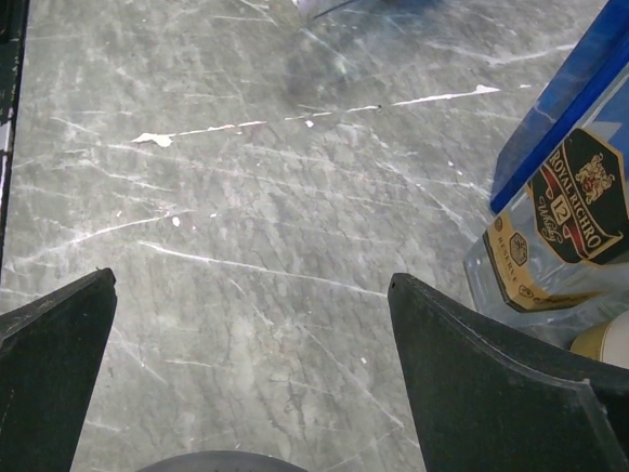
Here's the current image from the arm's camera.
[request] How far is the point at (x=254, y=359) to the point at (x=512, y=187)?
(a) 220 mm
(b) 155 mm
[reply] (a)
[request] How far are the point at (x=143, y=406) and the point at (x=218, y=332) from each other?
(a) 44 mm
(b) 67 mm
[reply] (b)
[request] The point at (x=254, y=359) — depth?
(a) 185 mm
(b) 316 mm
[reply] (b)
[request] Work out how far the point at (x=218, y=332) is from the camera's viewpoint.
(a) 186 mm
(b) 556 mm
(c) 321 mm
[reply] (c)
